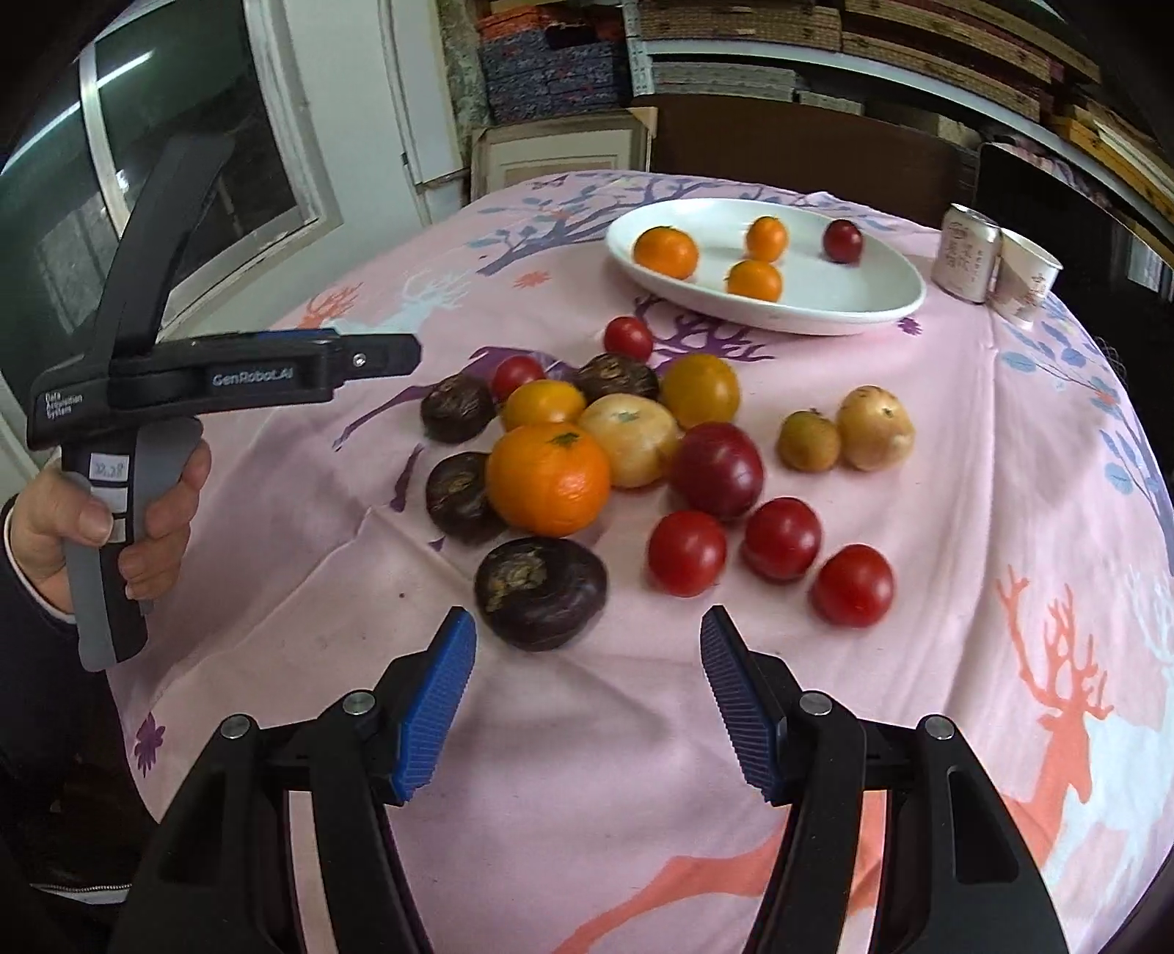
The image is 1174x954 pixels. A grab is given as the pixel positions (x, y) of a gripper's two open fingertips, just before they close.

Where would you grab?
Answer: [[831, 403], [859, 487]]

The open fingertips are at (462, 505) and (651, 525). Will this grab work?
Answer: Yes

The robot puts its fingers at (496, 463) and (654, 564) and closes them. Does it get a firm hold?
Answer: Yes

